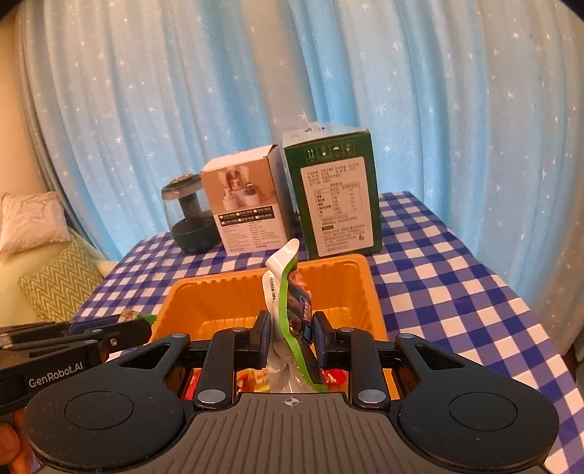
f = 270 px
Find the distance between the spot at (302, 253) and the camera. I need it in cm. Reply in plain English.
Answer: The distance between the lens and the spot at (302, 253) is 50.8 cm.
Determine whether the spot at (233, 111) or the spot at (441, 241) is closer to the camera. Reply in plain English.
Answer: Of the spot at (233, 111) and the spot at (441, 241), the shallower in depth is the spot at (441, 241).
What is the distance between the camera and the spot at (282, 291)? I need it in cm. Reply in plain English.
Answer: The camera sees the spot at (282, 291) at a depth of 12.4 cm.
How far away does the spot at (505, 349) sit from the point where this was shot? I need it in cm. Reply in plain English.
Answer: The image puts the spot at (505, 349) at a depth of 23.2 cm.
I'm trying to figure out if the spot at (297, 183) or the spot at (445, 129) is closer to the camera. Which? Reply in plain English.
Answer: Between the spot at (445, 129) and the spot at (297, 183), the nearer to the camera turns out to be the spot at (297, 183).
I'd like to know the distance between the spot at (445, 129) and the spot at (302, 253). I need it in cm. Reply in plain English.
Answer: The spot at (445, 129) and the spot at (302, 253) sit about 51.2 cm from each other.
